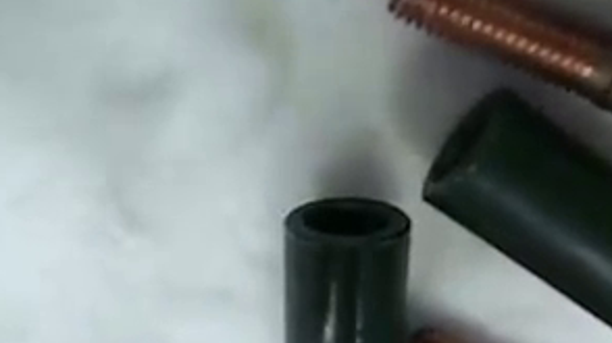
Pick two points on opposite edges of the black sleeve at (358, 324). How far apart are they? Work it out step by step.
Actual span ≈ 1.7 cm
Edges: (284, 324), (404, 324)
Apparent span = 404 − 284 = 120 px
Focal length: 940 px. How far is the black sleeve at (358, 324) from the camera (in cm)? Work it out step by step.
Depth = focal length × actual span / apparent span = 940 × 1.7 / 120 = 13.3 cm
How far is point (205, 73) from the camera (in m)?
0.13
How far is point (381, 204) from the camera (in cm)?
13.3
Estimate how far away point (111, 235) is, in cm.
14.3
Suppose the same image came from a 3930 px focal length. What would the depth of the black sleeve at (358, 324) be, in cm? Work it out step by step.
Depth = focal length × actual span / apparent span = 3930 × 1.7 / 120 = 55.7 cm
